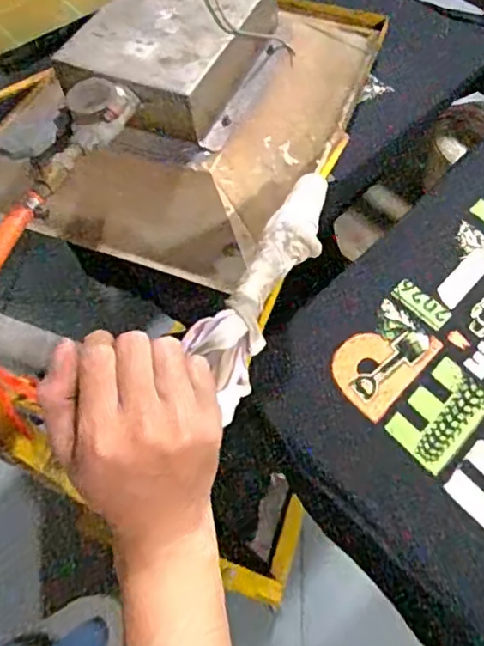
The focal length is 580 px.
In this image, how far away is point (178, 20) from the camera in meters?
0.55

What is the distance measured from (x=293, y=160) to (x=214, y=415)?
0.33m

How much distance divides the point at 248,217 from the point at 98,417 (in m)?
0.27

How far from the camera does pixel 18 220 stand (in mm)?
476

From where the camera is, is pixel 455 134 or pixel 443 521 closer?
pixel 443 521

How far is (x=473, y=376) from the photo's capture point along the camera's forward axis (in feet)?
1.81

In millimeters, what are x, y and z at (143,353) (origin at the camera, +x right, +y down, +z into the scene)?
(-54, 12, 355)

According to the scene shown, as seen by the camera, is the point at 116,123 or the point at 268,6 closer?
the point at 116,123

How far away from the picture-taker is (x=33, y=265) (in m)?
0.60

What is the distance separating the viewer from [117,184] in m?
0.58

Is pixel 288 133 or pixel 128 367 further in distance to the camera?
pixel 288 133

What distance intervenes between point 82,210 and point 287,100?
0.798 feet

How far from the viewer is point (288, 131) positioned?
60.2 centimetres

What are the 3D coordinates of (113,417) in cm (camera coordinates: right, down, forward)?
(-6.6, 4.4, 34.0)

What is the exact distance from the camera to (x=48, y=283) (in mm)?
609

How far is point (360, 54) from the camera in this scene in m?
0.67

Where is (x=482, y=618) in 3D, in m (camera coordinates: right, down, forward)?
(0.188, 0.217, 0.493)

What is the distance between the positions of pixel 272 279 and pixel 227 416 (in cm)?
10.0

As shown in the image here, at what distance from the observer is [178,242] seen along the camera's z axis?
1.876 ft

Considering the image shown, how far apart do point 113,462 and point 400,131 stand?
59.7cm

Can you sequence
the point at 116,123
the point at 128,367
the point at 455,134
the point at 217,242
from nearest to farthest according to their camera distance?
the point at 128,367, the point at 116,123, the point at 217,242, the point at 455,134

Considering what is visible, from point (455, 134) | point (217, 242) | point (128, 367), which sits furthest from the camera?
point (455, 134)

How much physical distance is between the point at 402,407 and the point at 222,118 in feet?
1.07
